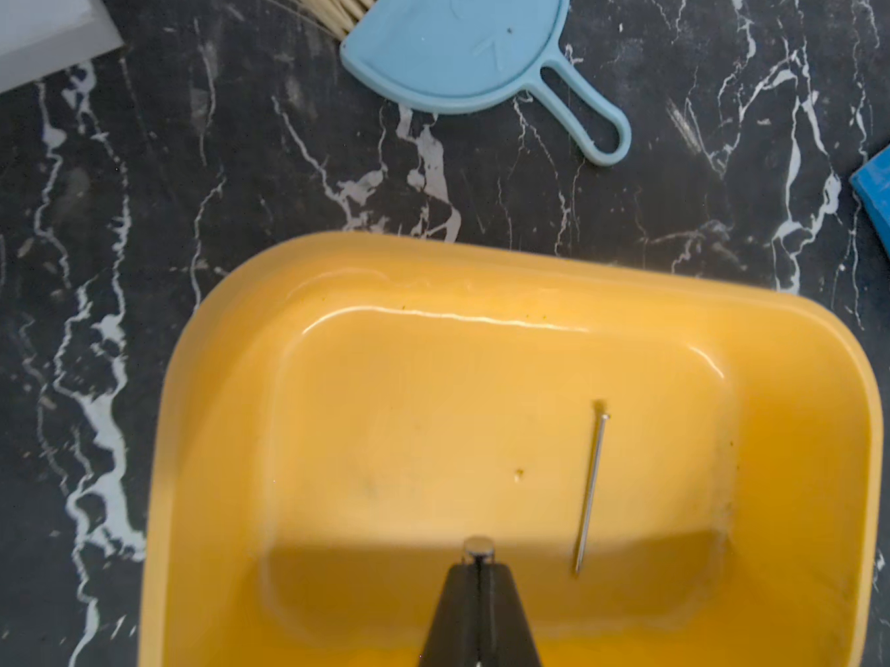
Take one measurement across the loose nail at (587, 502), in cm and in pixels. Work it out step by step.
True size ≈ 7.3 cm
Edge pixels: (575, 574), (604, 412)
Apparent size = √((604 - 575)² + (574 - 412)²) = 165 px
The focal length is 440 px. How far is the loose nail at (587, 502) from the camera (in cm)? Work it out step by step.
Distance = focal length × true size / apparent size = 440 × 7.3 / 165 = 19.5 cm
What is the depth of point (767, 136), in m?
0.230
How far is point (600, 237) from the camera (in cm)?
21.1
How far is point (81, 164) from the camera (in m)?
0.166
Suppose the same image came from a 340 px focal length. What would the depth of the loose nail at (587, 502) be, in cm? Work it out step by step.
Distance = focal length × true size / apparent size = 340 × 7.3 / 165 = 15.0 cm
